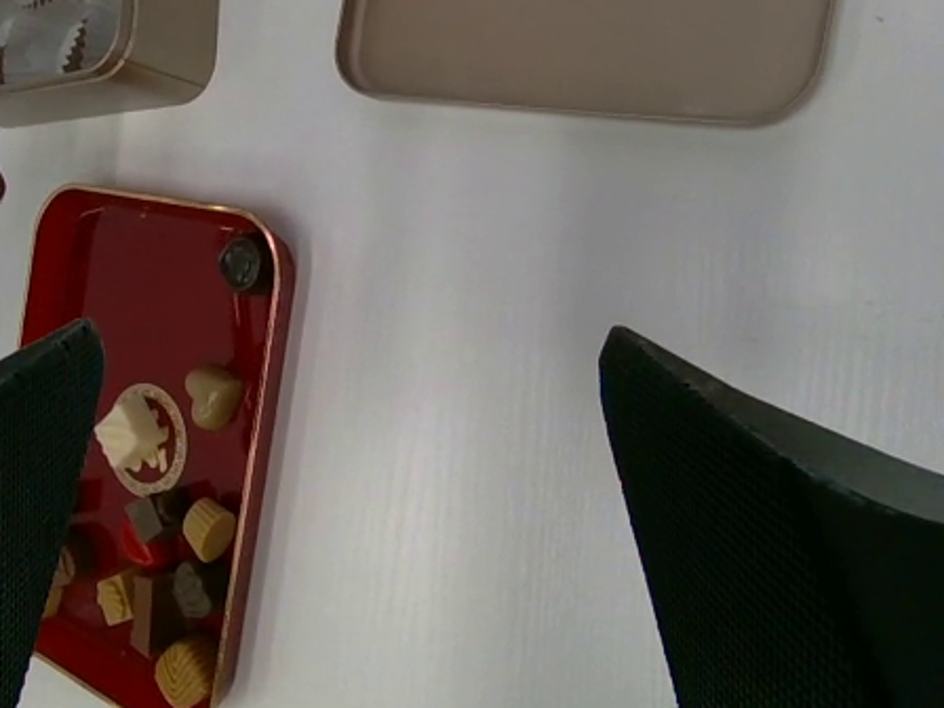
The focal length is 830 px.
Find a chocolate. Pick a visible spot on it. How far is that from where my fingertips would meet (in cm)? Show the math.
Where the fingertips would meet: at (348, 343), depth ≈ 14.9 cm
Chocolate: at (156, 622), depth ≈ 37.0 cm
Ahead = object depth - fingertip depth = 37.0 - 14.9 = 22.1 cm
Right of the fingertips ≈ -9.1 cm
Down from the fingertips ≈ 15.3 cm
Straight-line distance = √(ahead² + right² + down²) = √(22.1² + (-9.1)² + 15.3²) = 28.4 cm
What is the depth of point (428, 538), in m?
0.326
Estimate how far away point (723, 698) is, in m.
0.099
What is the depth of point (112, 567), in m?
0.410
